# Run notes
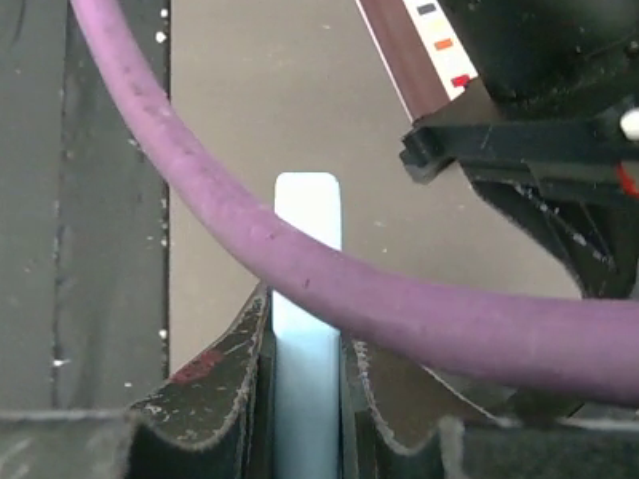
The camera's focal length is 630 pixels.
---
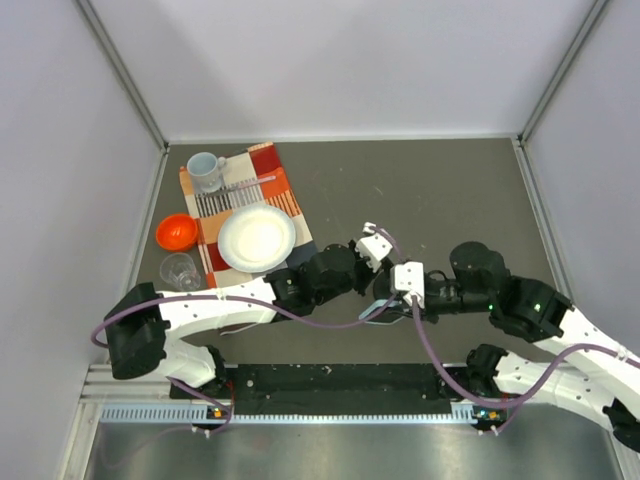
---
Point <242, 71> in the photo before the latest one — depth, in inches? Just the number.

15.8

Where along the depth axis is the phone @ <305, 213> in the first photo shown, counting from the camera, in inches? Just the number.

4.6

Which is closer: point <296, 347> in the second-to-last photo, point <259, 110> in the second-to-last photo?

point <296, 347> in the second-to-last photo

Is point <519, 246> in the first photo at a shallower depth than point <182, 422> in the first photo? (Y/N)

N

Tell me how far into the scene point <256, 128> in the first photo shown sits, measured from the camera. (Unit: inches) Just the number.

15.6

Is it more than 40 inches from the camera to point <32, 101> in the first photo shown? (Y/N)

N

